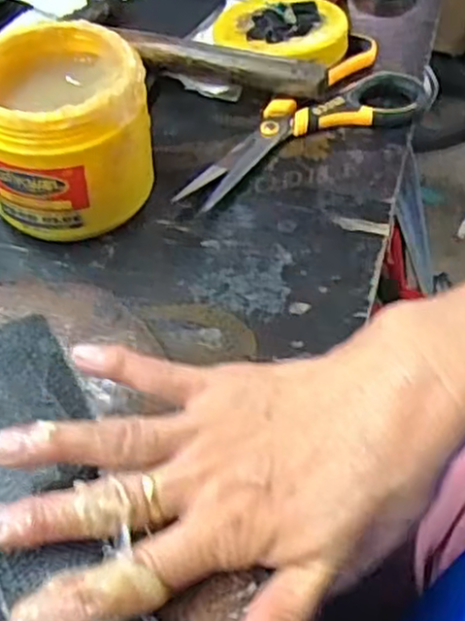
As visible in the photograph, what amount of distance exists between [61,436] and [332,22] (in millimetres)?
359

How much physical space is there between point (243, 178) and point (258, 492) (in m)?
0.230

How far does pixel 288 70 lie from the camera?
46.8 cm

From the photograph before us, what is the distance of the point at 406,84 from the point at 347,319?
199mm

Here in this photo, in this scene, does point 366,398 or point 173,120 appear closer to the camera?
point 366,398

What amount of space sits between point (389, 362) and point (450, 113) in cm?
148.5

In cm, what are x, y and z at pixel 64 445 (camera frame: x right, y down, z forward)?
(-6.3, 5.1, 27.6)

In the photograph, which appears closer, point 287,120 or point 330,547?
point 330,547

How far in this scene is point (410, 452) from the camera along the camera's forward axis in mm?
257

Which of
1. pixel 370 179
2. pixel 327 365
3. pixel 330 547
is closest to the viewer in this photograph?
pixel 330 547

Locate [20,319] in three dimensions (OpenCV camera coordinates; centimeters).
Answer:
(-10.3, 0.4, 35.4)

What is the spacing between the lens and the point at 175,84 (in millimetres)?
508

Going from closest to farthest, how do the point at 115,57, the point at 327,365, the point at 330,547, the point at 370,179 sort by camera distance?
the point at 330,547 → the point at 327,365 → the point at 115,57 → the point at 370,179

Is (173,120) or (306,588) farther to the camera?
(173,120)

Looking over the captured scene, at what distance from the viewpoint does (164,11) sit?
0.569 metres

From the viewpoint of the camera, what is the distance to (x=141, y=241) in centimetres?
41.8

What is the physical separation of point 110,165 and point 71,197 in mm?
26

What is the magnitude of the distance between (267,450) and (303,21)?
0.340 m

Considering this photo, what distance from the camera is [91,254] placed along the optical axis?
0.414m

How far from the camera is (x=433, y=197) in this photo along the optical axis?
1.502 meters

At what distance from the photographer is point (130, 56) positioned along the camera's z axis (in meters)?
0.382

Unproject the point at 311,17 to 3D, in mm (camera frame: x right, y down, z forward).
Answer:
(53, -198, 506)

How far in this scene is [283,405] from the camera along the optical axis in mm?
279
